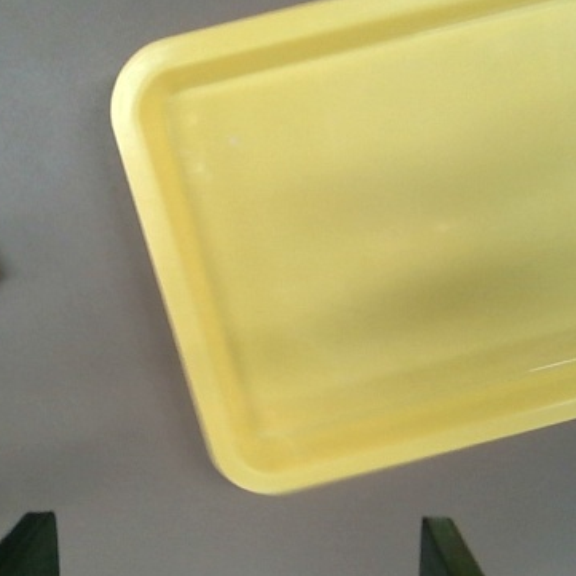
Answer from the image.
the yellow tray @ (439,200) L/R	right
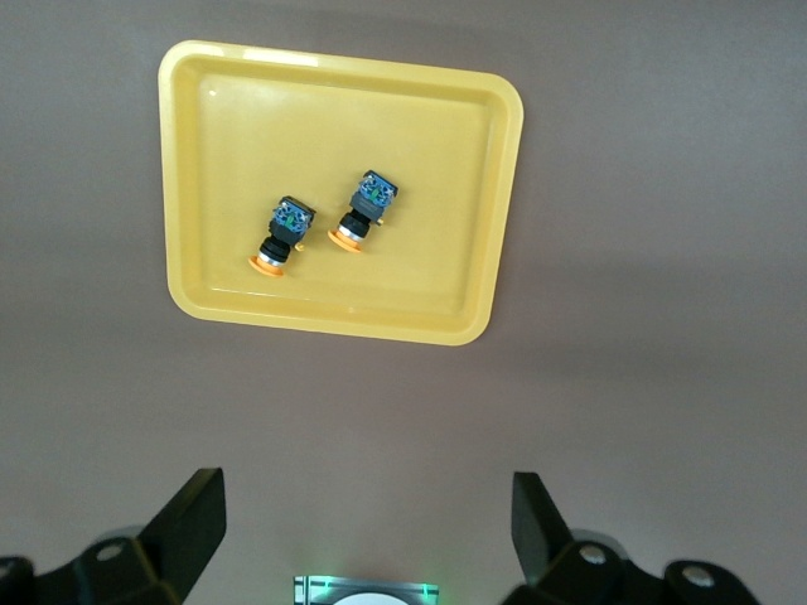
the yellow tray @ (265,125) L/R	left
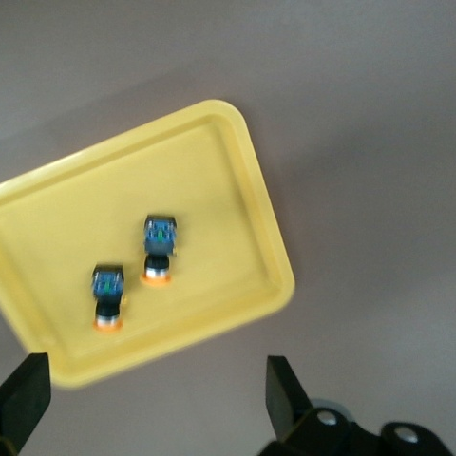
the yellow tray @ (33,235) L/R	left
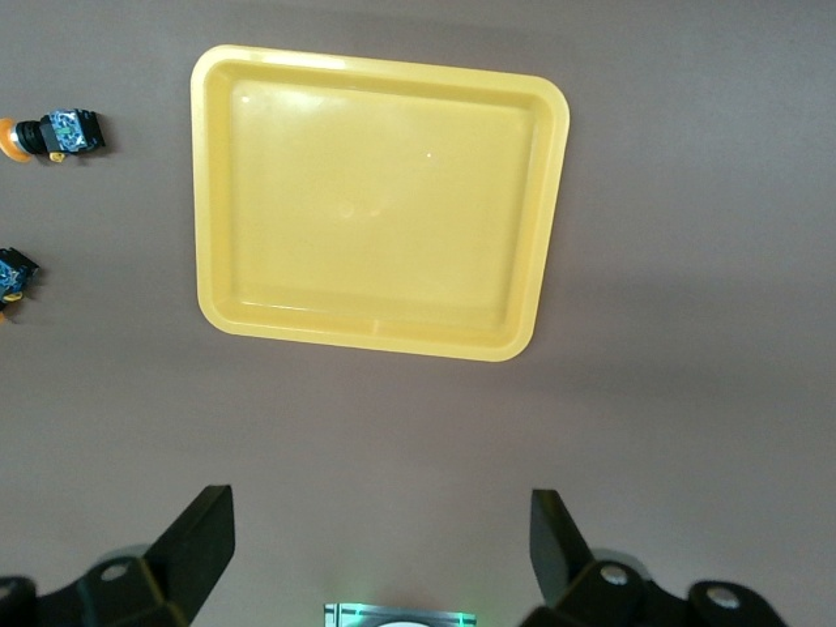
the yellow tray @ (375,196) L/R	left
